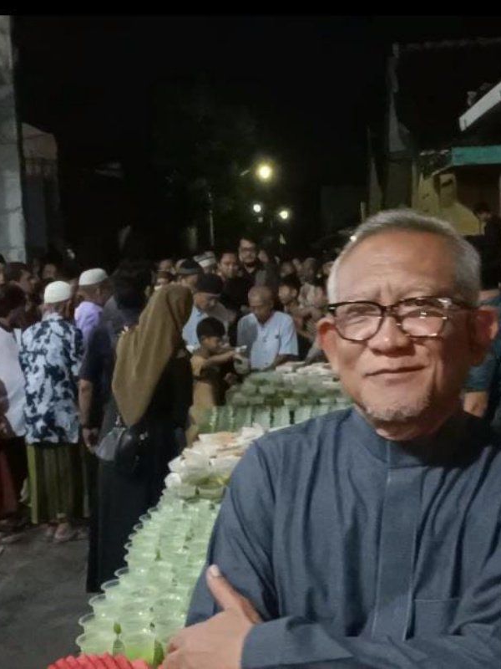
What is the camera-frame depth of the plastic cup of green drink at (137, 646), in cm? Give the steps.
Opposite edges: (122, 646), (157, 646)
Real size parallel to the image plane ~ 7.3 cm
Size in pixels = 157 - 122 = 35 px
Focal length ~ 870 px
Distance from the camera = focal length * real size / size in pixels = 870 * 7.3 / 35 = 181.5 cm
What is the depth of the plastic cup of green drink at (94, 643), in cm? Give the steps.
Opposite edges: (76, 642), (115, 640)
Real size parallel to the image plane ~ 8.4 cm
Size in pixels = sqrt((115 - 76)**2 + (642 - 640)**2) = 39 px
Distance from the camera = focal length * real size / size in pixels = 870 * 8.4 / 39 = 187.4 cm
